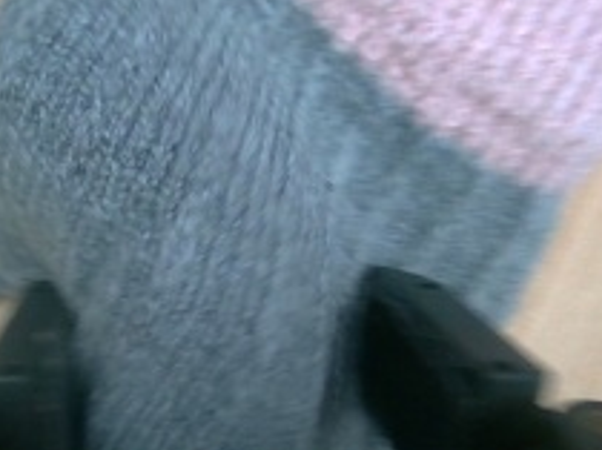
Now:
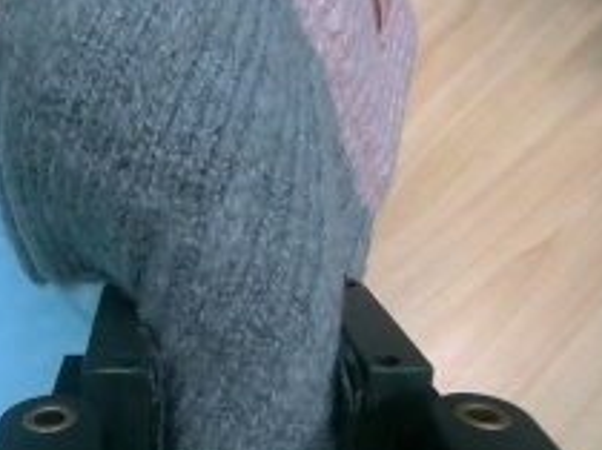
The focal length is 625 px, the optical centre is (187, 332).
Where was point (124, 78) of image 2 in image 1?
moved
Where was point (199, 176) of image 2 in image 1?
moved
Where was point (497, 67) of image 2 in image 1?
out of view
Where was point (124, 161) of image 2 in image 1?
moved
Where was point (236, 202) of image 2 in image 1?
moved
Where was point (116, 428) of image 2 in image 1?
on the gripper
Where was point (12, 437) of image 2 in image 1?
on the gripper
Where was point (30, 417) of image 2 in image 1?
on the gripper
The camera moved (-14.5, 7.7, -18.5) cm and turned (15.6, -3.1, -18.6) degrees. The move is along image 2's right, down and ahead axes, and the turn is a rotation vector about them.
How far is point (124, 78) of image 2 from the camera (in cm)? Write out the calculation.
Same point in image 1: it moved, so can't triangulate
Depth ≈ 8.2 cm
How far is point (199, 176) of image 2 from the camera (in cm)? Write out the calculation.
Same point in image 1: it moved, so can't triangulate
Depth ≈ 8.2 cm
